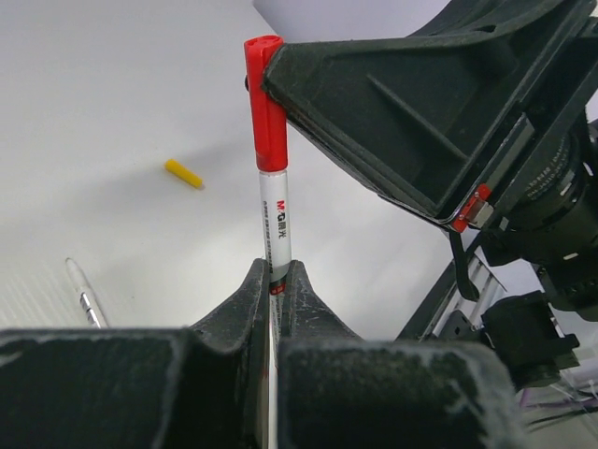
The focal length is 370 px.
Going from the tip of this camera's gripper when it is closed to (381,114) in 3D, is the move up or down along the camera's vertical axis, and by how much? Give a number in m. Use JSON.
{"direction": "up", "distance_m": 0.058}

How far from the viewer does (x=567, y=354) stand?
0.34 meters

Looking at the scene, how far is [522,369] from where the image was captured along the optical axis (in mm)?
367

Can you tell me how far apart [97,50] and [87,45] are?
0.01 metres

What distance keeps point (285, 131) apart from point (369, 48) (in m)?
0.04

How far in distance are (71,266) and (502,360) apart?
413mm

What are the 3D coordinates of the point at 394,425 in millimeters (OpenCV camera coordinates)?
(8, 16, 30)

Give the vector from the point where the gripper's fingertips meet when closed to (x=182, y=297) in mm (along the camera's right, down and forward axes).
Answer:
(-102, 43, 171)

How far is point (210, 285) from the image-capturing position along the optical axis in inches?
13.48

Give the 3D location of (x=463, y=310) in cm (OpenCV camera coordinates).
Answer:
(26.1, 13.0, 57.1)

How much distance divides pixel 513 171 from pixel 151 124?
15.01 inches

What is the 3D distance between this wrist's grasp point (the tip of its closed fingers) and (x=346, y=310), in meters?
0.29

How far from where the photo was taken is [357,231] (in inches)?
20.81

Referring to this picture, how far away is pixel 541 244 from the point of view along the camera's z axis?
0.20m

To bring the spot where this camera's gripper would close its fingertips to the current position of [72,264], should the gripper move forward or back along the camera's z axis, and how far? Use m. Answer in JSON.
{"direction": "forward", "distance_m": 0.130}

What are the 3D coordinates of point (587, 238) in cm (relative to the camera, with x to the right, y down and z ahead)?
(16.0, 0.7, 19.9)

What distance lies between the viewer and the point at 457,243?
0.706 ft

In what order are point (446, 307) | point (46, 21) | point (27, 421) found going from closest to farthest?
point (27, 421), point (46, 21), point (446, 307)

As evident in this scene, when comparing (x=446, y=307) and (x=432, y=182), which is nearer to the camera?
(x=432, y=182)

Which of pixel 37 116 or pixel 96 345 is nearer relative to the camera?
pixel 96 345

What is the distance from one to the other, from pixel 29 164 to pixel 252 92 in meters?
0.29

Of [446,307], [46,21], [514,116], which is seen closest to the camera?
[514,116]

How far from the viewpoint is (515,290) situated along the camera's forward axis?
0.68 meters

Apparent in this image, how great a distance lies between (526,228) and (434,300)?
37.7 cm

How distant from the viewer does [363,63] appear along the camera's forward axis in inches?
4.68

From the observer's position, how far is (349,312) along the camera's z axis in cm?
43.0

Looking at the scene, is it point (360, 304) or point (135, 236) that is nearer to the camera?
point (135, 236)
